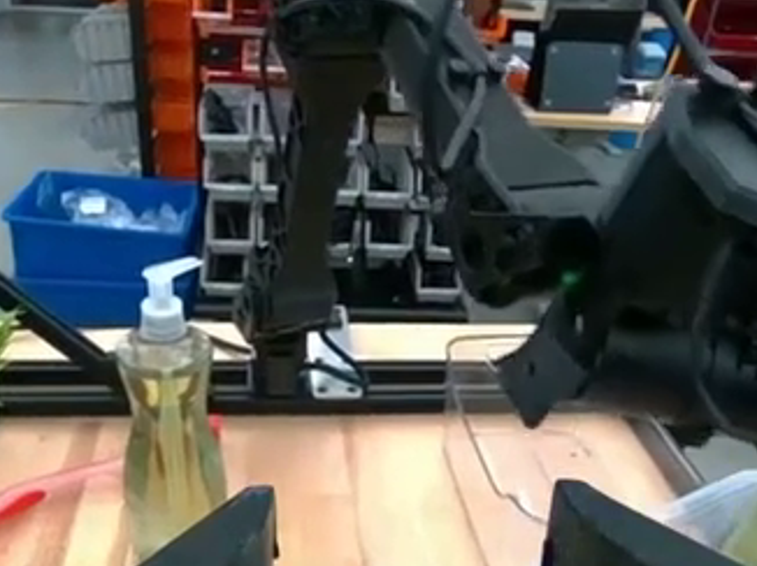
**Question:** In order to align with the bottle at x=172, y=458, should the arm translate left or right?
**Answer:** left

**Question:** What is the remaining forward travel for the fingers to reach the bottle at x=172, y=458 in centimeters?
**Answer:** 38 cm

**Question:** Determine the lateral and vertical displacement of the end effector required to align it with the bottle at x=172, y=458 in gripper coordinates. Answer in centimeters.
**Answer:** 12 cm left, 18 cm down

